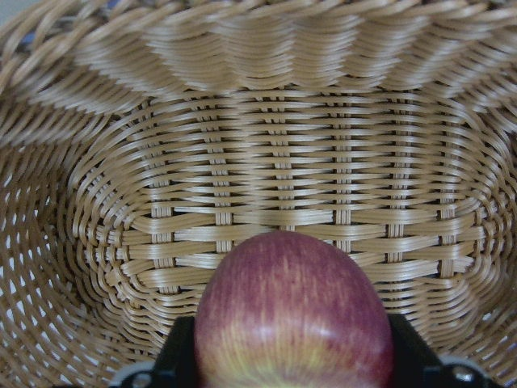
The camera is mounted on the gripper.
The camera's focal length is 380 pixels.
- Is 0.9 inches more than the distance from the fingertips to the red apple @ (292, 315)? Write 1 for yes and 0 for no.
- 0
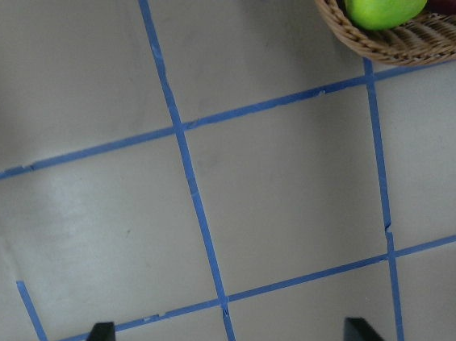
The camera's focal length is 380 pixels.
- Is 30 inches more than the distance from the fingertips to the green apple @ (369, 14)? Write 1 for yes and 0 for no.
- 1
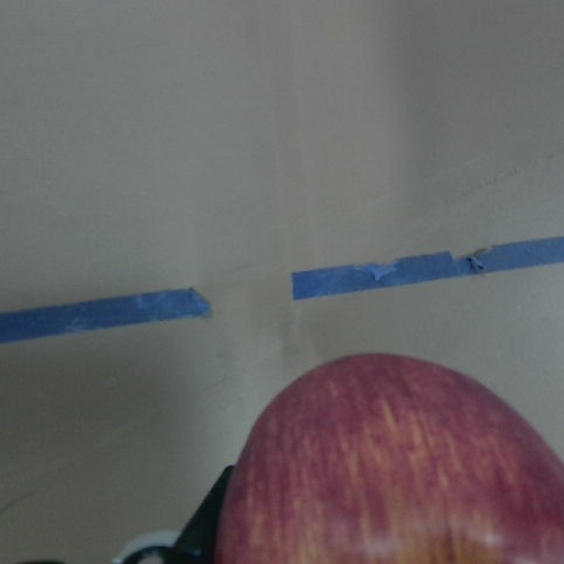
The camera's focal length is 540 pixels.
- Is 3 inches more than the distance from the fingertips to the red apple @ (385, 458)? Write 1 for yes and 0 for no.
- 1
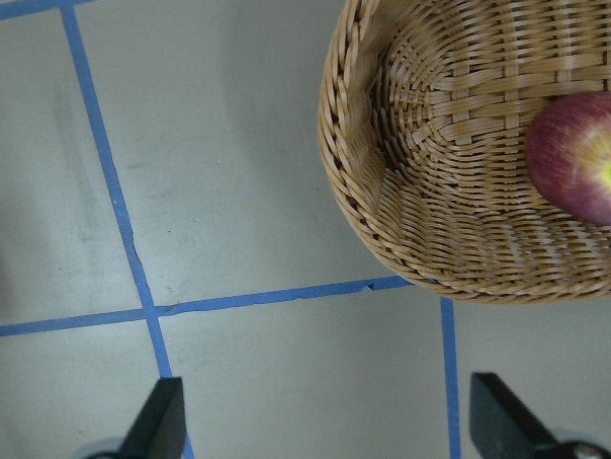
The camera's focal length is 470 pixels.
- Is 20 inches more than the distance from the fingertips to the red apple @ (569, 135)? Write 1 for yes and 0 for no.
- 1
